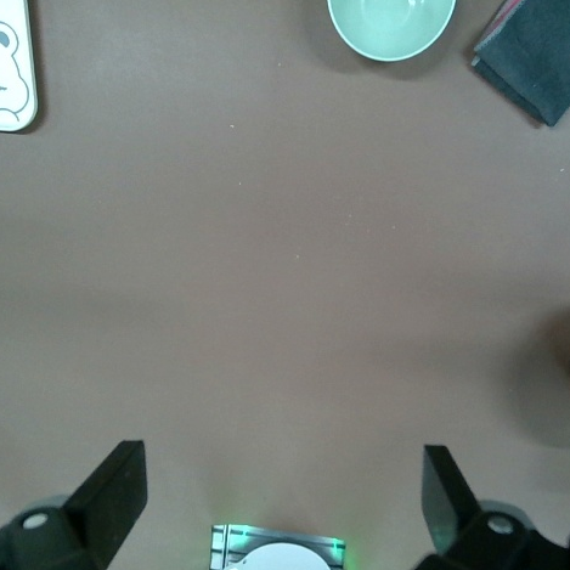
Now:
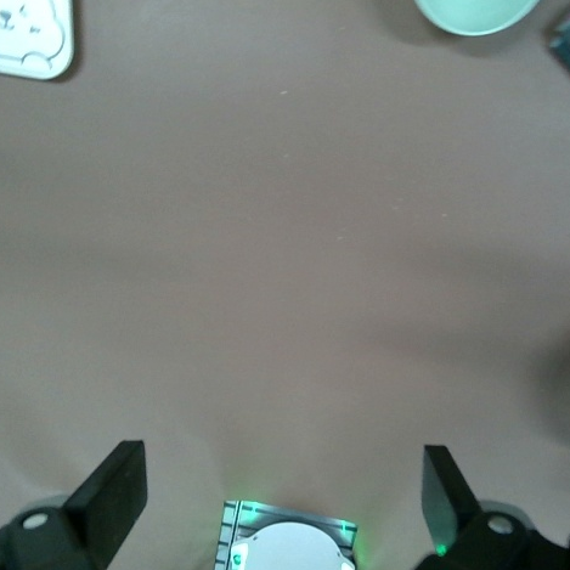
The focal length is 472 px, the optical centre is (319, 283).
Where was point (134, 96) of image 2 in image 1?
[95, 140]
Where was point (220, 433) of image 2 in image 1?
[202, 457]
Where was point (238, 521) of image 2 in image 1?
[228, 547]
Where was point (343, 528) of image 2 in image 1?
[334, 546]
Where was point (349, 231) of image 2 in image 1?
[305, 250]
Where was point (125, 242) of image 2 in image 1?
[97, 276]
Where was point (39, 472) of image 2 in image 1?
hidden
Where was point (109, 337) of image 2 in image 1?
[88, 369]
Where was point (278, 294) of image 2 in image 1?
[245, 315]
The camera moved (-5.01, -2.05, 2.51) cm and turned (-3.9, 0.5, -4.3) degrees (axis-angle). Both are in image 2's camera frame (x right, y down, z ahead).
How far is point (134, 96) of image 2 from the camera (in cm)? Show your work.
Match in image 1: (95, 140)
Lens distortion: small
Corrected for the turn = (95, 140) rotated by (3.9, -0.5, 4.3) degrees = (97, 86)
Parallax in x = 97 - 134 = -37 px
Pixels from centre = 97 - 319 = -222 px
Depth = (focal length · move right - pixels from centre · move ahead) / parallax = (472 · (-5.01) - (-222) · 2.51) / (-37) = (-2364.72 - (-557.22)) / (-37) = -1807.5 / (-37) = 48.9 cm
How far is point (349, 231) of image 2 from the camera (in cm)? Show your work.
Match in image 1: (305, 250)
Lens distortion: small
Corrected for the turn = (305, 250) rotated by (3.9, -0.5, 4.3) degrees = (305, 216)
Parallax in x = 305 - 349 = -44 px
Pixels from centre = 305 - 319 = -14 px
Depth = (focal length · move right - pixels from centre · move ahead) / parallax = (472 · (-5.01) - (-14) · 2.51) / (-44) = (-2364.72 - (-35.14)) / (-44) = -2329.58 / (-44) = 52.9 cm
